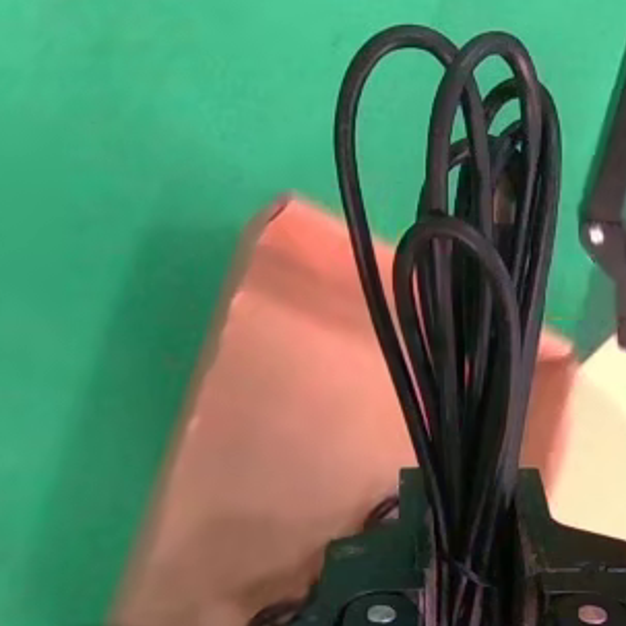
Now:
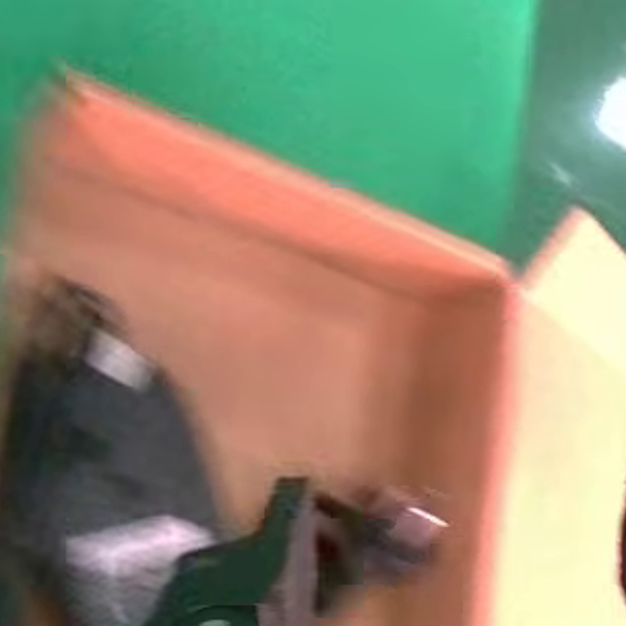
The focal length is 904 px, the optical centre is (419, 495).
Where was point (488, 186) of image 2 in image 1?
[605, 296]
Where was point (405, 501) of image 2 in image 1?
hidden
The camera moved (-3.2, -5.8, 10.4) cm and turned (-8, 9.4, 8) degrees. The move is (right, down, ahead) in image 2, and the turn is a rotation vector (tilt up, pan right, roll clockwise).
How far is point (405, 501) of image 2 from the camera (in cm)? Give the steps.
In image 1: hidden, so can't triangulate
Depth by eye ≈ 37.4 cm
